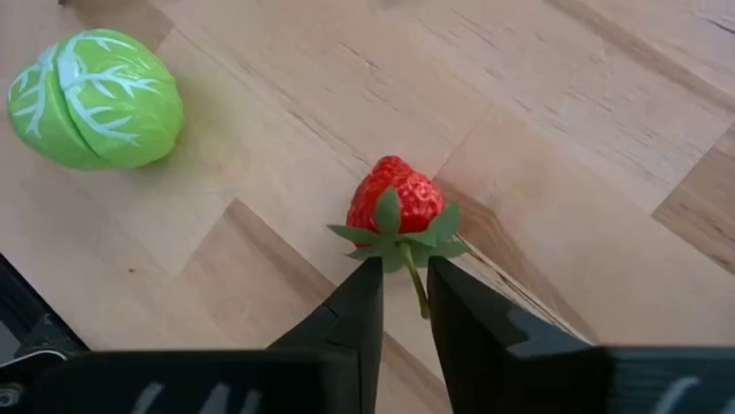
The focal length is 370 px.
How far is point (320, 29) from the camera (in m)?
0.141
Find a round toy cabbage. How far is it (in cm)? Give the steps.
Location: (95, 109)
Opposite edges: (95, 30), (95, 168)
Apparent span = 168 − 30 = 138 px
Physical span ≈ 4.5 cm
Distance = focal length × physical span / apparent span = 370 × 4.5 / 138 = 12.1 cm
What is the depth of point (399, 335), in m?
0.133
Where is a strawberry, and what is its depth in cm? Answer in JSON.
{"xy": [399, 229], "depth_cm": 10.6}
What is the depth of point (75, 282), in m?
0.160
